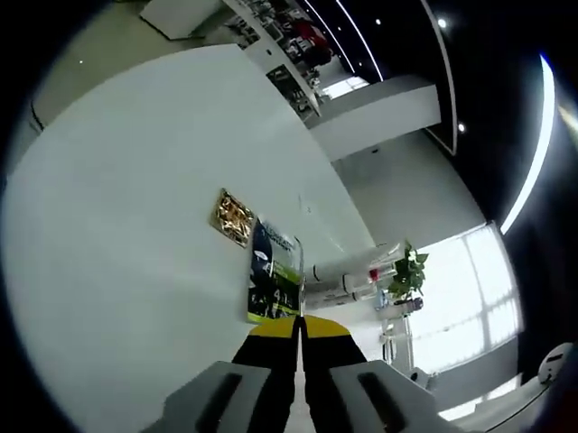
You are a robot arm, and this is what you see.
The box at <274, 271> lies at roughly 27.0 centimeters from the camera.
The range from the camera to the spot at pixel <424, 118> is 203.4 centimeters.
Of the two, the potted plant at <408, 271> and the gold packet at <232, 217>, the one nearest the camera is the gold packet.
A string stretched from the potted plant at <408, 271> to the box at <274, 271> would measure 96.7 centimeters.
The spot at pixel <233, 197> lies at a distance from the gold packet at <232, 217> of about 3.3 centimeters.
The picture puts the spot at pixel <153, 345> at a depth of 9.7 centimeters.
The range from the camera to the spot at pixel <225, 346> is 15.8 centimeters.
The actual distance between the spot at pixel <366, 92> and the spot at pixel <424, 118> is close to 97.6 centimeters.
